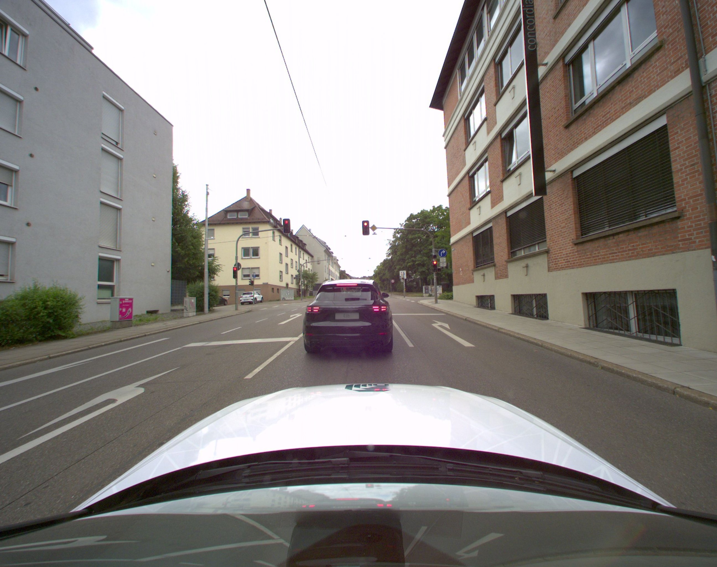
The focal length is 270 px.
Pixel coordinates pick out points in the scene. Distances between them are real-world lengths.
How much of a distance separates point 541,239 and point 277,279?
1461 inches

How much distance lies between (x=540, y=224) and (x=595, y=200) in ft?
7.73

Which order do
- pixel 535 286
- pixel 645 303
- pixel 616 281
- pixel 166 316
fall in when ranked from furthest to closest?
pixel 166 316
pixel 535 286
pixel 616 281
pixel 645 303

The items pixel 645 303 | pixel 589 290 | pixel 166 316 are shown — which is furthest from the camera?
pixel 166 316

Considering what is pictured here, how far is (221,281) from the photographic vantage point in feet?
123

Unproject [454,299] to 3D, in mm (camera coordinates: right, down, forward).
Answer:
(6647, 1286, 19617)

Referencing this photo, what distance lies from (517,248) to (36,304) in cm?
1723

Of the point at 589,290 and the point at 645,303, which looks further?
the point at 589,290

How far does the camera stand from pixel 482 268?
1476cm

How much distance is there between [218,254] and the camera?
37.8 m

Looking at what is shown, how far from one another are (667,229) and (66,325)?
1722cm

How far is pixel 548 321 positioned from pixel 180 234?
2251 cm

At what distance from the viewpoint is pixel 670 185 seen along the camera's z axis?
560 centimetres

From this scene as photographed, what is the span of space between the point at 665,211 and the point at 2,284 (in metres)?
19.9

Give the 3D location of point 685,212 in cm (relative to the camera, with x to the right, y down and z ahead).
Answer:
(645, -137, 538)

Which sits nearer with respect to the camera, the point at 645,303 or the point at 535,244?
the point at 645,303

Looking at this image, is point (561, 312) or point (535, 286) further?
point (535, 286)

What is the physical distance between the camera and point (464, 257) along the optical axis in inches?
689

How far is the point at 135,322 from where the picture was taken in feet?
41.4

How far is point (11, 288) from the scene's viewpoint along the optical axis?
9.86 metres

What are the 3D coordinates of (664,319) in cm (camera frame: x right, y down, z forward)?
(665, 83, 594)

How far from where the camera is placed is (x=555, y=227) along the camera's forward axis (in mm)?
9029

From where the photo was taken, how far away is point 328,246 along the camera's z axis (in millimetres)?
76227
